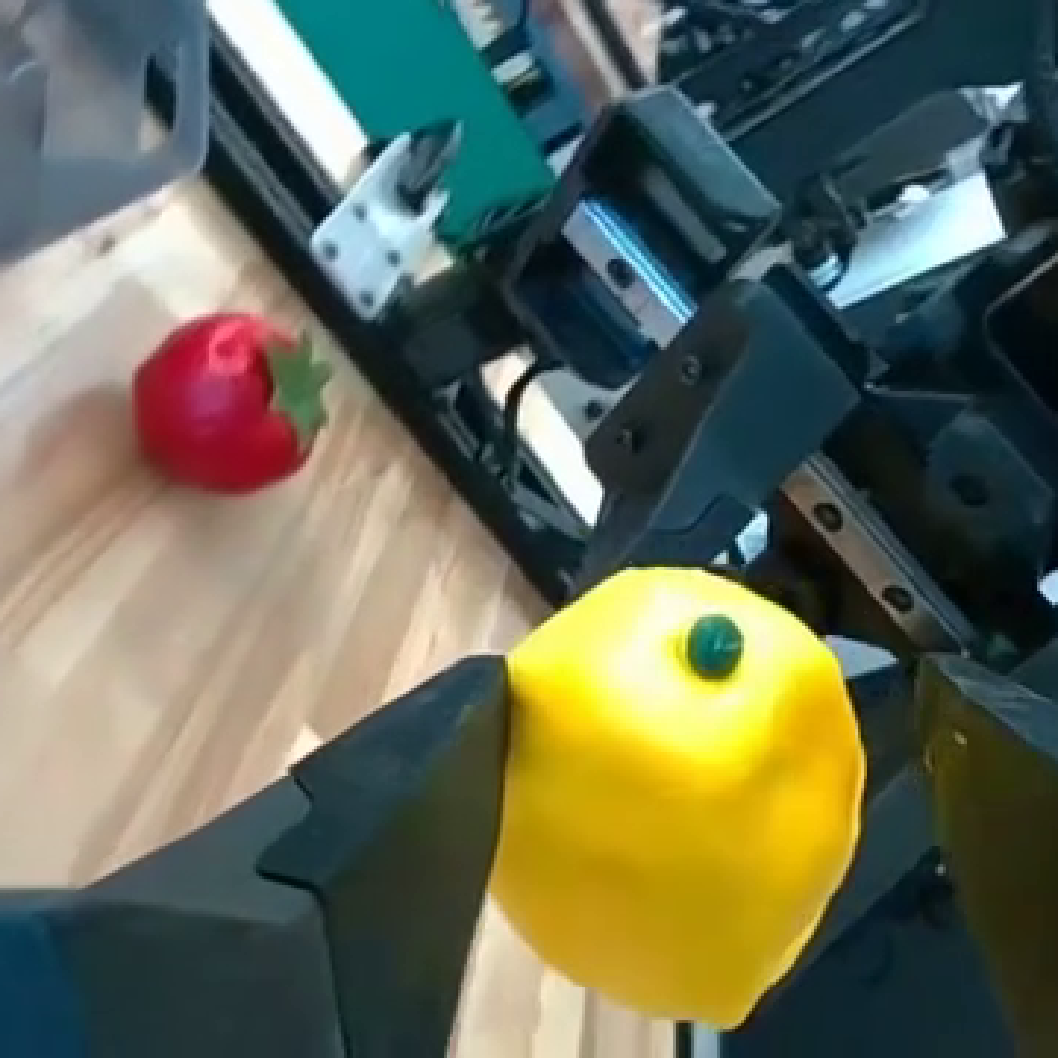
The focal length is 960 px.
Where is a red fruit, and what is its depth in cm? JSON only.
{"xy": [230, 380], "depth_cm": 34.3}
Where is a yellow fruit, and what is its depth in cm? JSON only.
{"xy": [686, 762], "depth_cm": 9.8}
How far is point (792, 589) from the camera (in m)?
0.193
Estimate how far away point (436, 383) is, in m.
0.527
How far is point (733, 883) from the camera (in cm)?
10.0
